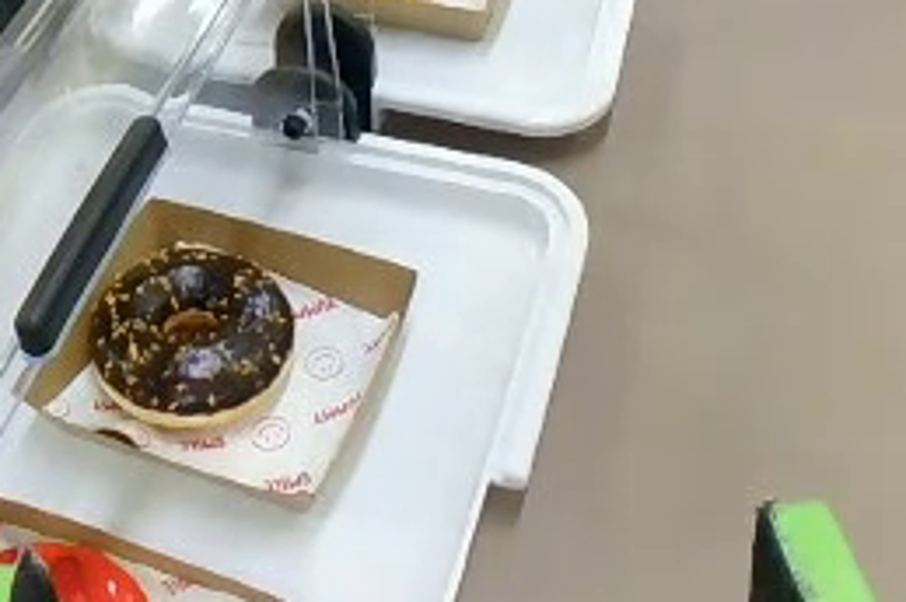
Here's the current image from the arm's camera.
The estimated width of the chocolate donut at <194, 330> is 89 mm.
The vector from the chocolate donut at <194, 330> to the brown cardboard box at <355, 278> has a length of 82 mm.
